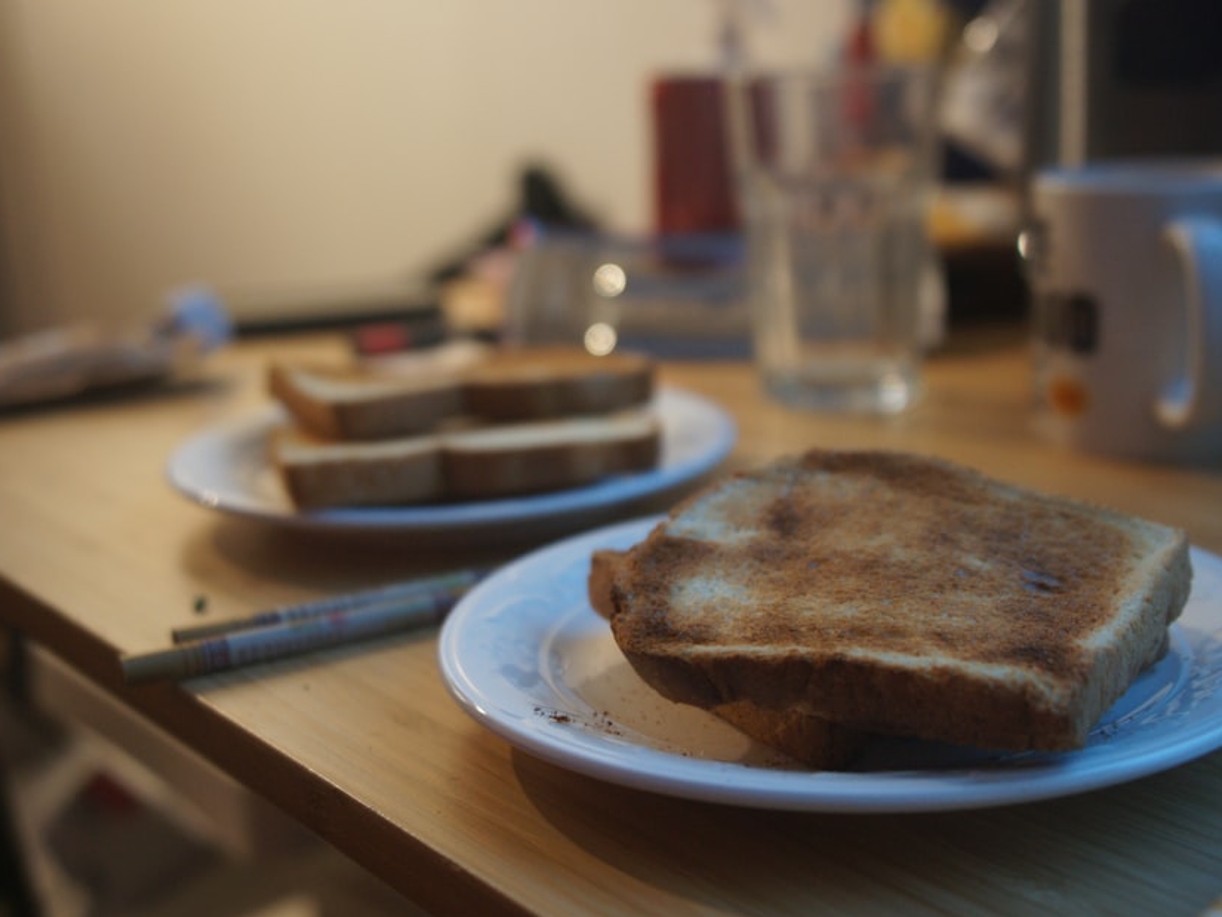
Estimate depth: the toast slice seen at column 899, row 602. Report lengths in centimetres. It's about 44 cm away.
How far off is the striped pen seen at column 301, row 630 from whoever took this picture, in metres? Maybe 0.52 m.
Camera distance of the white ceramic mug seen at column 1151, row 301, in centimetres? 66 cm, roughly.
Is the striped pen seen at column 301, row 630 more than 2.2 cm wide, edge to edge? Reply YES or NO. NO
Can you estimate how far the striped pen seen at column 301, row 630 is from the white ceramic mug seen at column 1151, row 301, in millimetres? Roughly 303 mm.
